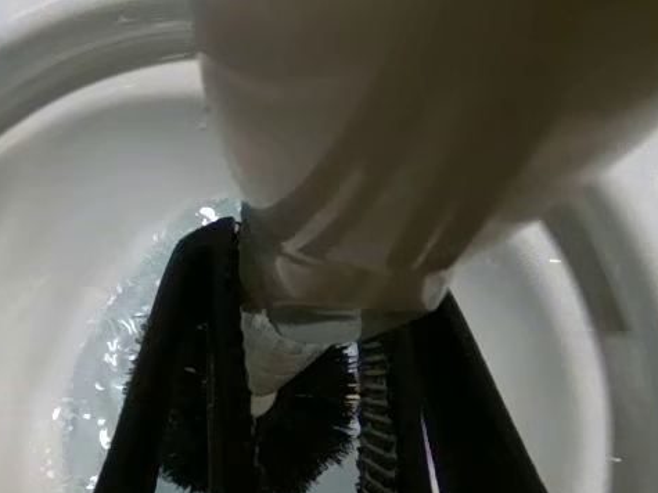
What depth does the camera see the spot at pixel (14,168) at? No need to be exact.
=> Estimated at 33 cm.
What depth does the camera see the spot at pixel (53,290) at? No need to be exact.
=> Estimated at 38 cm.
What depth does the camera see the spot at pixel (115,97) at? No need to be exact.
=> Estimated at 32 cm.
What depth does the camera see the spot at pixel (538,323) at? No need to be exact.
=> Estimated at 34 cm.
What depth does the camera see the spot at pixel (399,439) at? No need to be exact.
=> Estimated at 9 cm.
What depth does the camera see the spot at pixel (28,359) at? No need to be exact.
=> Estimated at 38 cm.
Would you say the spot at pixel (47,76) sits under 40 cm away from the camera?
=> Yes.
